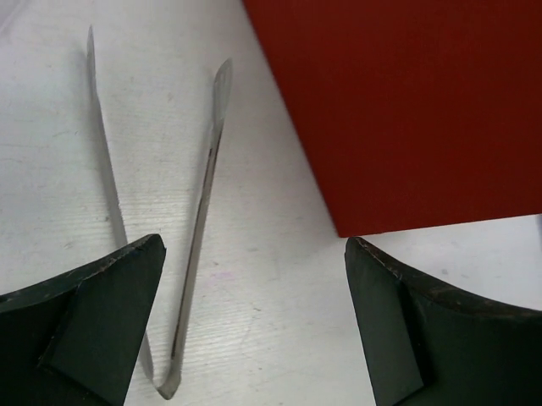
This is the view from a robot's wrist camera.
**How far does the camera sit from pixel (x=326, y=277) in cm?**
~34.1 cm

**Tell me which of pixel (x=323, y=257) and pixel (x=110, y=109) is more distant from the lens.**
Pixel (x=323, y=257)

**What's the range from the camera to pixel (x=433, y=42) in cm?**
~19.9 cm

